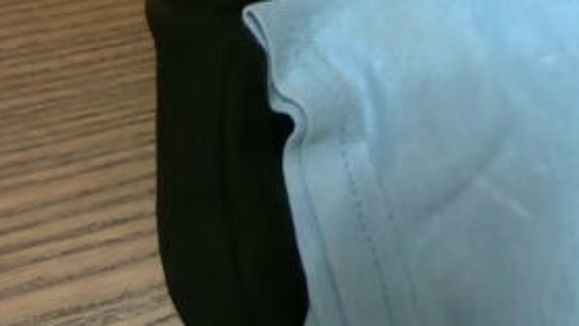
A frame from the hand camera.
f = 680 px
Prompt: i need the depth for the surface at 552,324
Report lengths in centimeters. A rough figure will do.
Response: The camera is 14 centimeters from the surface at 552,324.

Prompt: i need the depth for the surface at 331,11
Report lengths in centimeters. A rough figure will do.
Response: The camera is 15 centimeters from the surface at 331,11.

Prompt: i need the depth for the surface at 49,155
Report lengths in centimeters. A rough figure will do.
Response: The camera is 17 centimeters from the surface at 49,155.

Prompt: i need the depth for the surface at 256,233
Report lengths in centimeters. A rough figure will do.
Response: The camera is 14 centimeters from the surface at 256,233.

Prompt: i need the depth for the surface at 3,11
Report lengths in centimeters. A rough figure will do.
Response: The camera is 18 centimeters from the surface at 3,11.

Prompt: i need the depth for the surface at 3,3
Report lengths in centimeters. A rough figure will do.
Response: The camera is 18 centimeters from the surface at 3,3.

